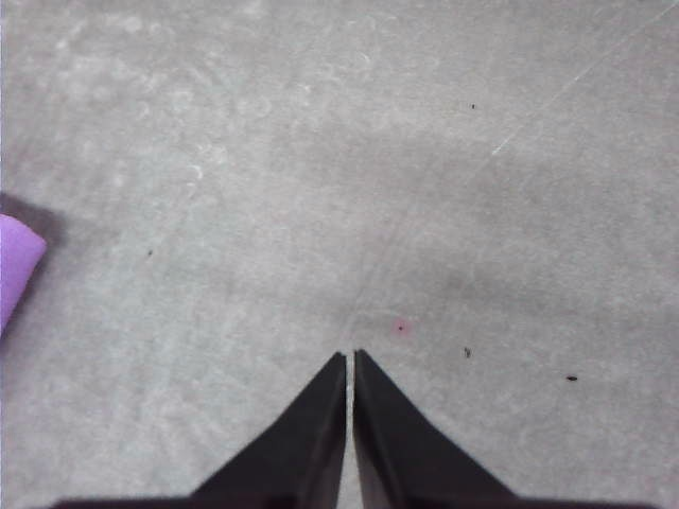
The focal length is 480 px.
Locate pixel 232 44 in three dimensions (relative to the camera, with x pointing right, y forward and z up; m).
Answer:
(-0.079, 0.331, 0.144)

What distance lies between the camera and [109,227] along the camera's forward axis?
300 millimetres

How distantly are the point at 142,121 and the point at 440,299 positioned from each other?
0.741ft

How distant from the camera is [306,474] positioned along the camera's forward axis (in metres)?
0.072

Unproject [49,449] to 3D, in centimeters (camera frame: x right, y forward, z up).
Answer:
(-16.4, 26.3, -10.7)

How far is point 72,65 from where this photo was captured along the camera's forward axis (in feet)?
1.118

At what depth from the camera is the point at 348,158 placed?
29.6 centimetres

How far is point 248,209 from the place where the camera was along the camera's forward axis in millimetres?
293

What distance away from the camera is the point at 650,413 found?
238mm

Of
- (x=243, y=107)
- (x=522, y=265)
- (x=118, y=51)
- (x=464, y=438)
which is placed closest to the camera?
(x=464, y=438)

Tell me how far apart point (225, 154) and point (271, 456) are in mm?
257

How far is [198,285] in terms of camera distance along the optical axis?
282mm

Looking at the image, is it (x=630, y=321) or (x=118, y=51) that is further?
(x=118, y=51)

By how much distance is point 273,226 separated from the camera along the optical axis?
0.288 m

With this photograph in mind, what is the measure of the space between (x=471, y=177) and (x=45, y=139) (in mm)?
281

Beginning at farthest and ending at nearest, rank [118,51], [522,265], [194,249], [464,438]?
[118,51] > [194,249] > [522,265] > [464,438]

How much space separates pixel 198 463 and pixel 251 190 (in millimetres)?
157

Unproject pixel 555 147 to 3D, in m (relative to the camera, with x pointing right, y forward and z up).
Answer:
(0.121, 0.283, 0.062)

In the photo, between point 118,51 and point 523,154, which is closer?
point 523,154

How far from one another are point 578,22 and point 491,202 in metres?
0.136

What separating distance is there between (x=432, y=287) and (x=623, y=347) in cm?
10.1

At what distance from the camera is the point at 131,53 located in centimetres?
33.8

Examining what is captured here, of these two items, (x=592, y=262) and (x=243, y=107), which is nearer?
(x=592, y=262)
